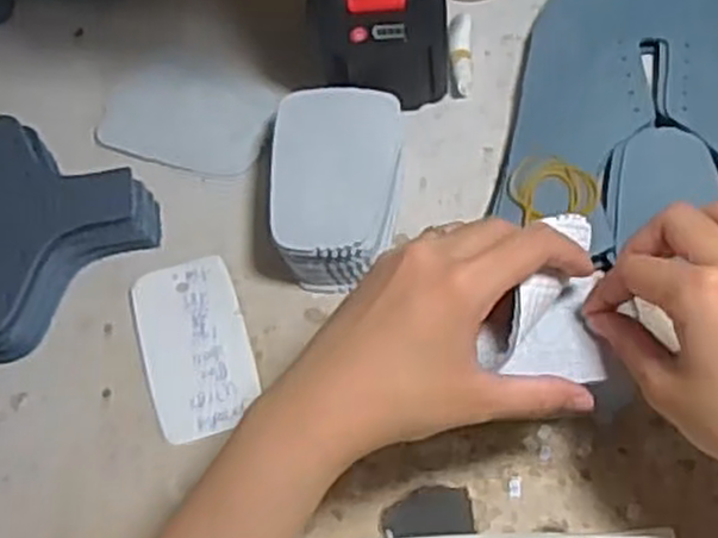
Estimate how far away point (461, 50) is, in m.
0.553
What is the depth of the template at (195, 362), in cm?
46.2
